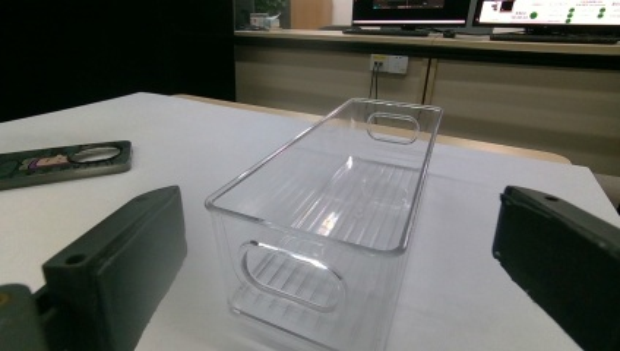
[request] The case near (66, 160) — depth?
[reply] 34.7 cm
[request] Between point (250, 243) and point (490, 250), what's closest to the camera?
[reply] point (250, 243)
